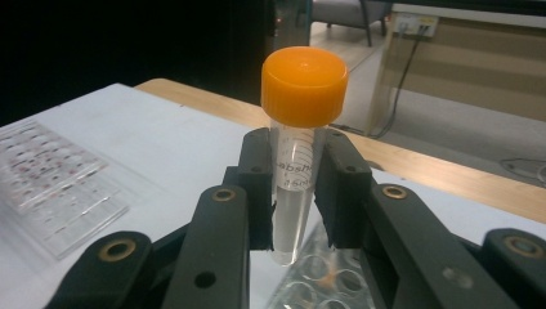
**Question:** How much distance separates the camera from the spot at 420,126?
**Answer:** 174.6cm

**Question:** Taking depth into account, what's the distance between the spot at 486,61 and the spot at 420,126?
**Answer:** 63.6cm

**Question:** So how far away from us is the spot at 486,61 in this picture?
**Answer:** 114.8cm

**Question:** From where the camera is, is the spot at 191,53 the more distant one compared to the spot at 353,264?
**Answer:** yes

